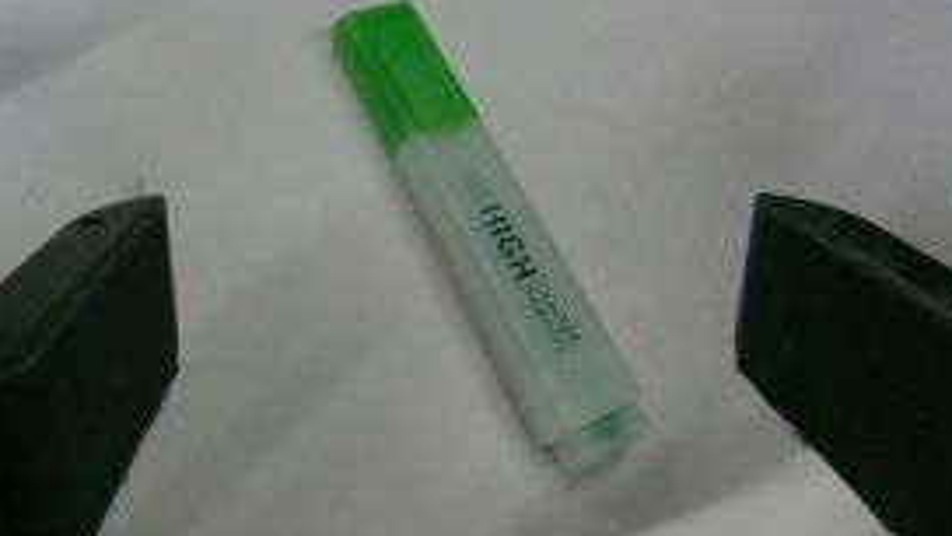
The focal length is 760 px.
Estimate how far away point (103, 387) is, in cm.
7.8
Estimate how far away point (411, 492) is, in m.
0.154
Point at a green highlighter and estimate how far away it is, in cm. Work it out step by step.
Pixel: (488, 229)
Opposite edges: (379, 9), (608, 459)
Apparent size = sqrt((608 - 379)**2 + (459 - 9)**2) = 505 px
Actual size ~ 11.9 cm
Distance from the camera = focal length * actual size / apparent size = 760 * 11.9 / 505 = 17.9 cm
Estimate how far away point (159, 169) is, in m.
0.175
